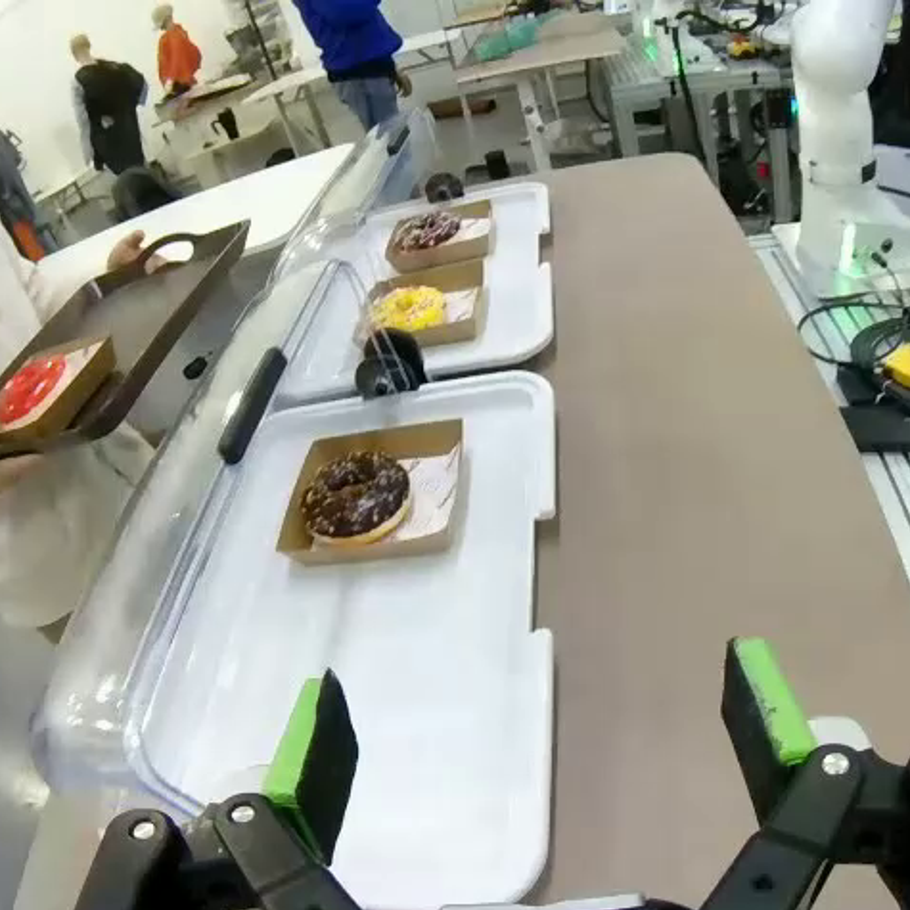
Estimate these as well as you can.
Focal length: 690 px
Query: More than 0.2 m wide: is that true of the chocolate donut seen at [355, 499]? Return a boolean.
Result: false
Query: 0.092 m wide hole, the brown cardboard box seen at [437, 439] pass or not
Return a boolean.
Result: false
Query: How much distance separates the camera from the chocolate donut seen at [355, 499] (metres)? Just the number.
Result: 0.543
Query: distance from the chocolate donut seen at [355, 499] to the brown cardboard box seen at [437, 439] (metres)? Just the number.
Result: 0.093
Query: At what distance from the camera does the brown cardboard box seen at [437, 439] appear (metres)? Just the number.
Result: 0.591
